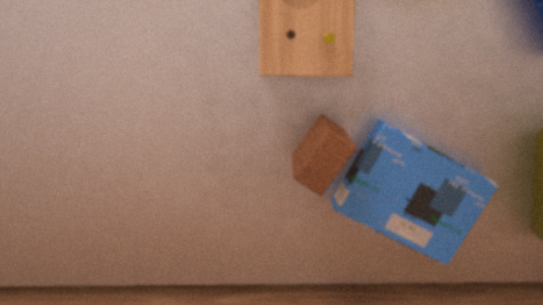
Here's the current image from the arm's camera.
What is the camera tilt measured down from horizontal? approximately 75°
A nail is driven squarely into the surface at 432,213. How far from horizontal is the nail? approximately 90°
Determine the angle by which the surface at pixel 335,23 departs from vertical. approximately 90°
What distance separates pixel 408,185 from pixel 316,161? approximately 3.2 inches
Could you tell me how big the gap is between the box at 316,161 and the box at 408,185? approximately 0.7 inches
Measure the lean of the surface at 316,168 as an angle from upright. approximately 90°
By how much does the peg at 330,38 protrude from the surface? approximately 0.6 inches
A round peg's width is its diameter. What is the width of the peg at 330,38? approximately 0.2 inches
